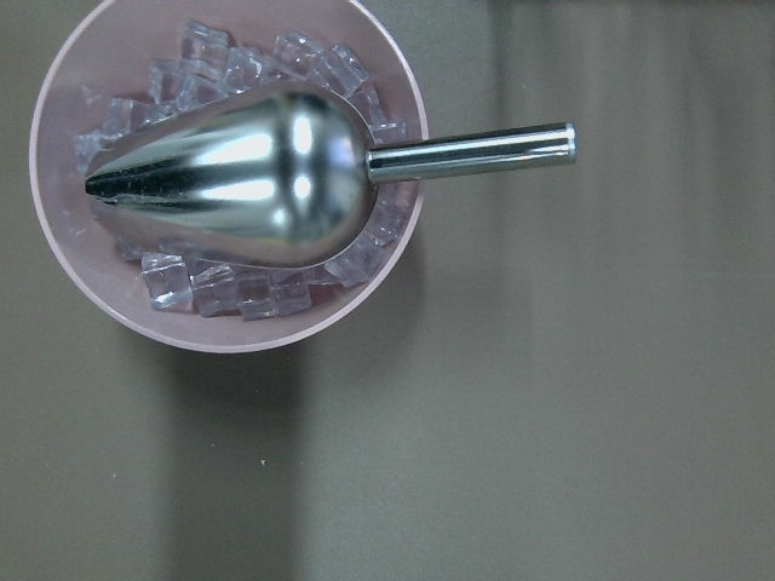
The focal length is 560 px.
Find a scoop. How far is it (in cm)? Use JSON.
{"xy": [262, 178], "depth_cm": 26.5}
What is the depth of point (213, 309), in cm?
32.0
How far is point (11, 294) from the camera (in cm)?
37.3
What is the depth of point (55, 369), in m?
0.371
